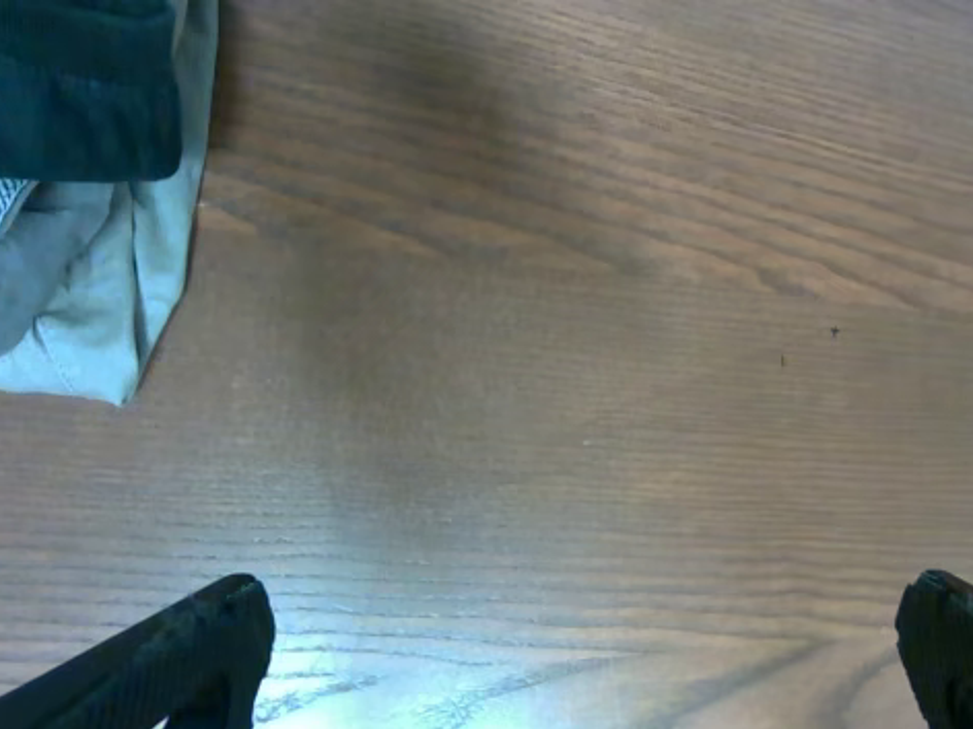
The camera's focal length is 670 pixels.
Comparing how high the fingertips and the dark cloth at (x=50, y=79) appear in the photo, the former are lower.
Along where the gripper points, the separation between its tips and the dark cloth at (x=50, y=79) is 13.2 centimeters.
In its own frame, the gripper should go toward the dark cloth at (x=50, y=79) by 15.0 centimeters to the left and 6.4 centimeters up.
